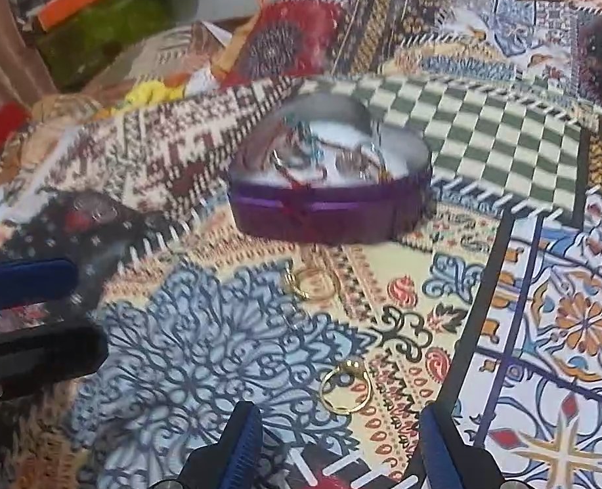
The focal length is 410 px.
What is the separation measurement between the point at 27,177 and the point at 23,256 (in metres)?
0.63

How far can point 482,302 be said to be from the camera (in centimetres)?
16.3

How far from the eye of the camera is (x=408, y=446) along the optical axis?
119mm

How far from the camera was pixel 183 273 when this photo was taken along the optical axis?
0.635ft

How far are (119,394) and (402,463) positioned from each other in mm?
110

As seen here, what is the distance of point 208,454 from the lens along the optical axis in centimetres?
8.6

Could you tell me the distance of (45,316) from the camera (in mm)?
199

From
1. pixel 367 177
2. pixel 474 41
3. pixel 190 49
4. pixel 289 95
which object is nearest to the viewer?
pixel 367 177

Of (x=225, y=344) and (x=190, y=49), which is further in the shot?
(x=190, y=49)

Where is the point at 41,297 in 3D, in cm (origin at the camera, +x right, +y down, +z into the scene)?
(-9.5, 1.5, 12.5)

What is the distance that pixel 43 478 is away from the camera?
0.12m

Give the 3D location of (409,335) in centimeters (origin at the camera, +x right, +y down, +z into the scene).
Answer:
(4.4, 3.6, 15.8)

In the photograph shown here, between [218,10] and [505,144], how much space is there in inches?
66.06

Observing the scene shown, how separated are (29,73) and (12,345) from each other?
1.92m

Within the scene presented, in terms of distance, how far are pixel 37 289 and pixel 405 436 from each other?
5.55 inches

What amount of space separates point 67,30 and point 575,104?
1673 mm

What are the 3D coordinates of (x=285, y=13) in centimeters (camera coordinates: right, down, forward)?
(-3.1, -36.3, 55.9)

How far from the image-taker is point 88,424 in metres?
0.14

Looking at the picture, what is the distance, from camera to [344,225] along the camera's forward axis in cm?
18.8

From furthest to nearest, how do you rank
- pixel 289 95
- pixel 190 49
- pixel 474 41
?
pixel 190 49 → pixel 474 41 → pixel 289 95

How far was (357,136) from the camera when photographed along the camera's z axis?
8.83 inches

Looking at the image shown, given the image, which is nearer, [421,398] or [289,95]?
[421,398]

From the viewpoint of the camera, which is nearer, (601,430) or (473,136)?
(601,430)
